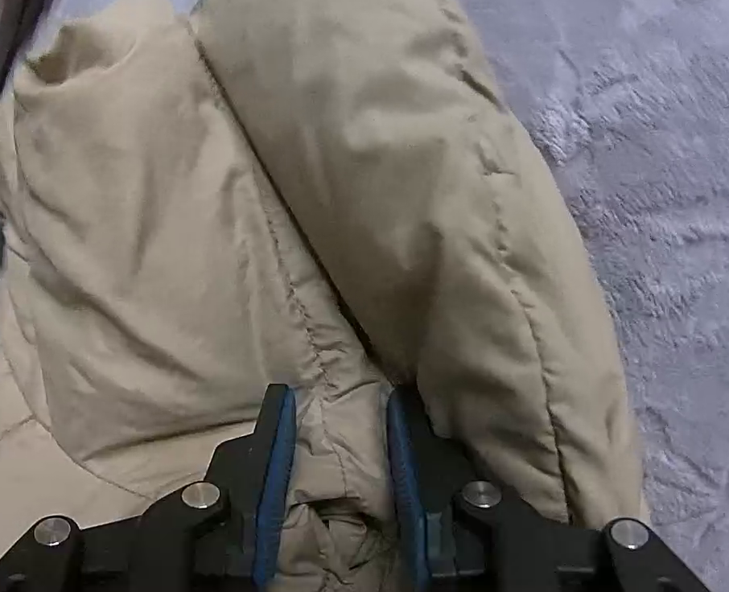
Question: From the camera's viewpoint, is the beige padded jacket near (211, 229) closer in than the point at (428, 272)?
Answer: no

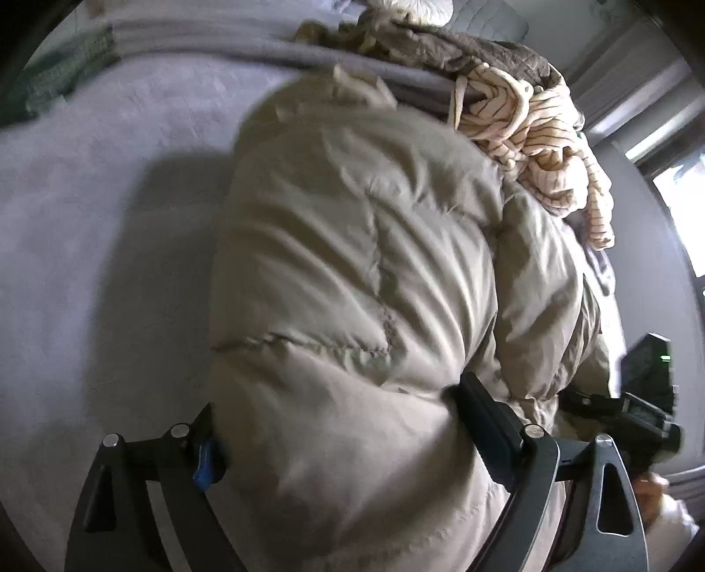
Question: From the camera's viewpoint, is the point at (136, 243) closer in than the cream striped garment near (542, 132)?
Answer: yes

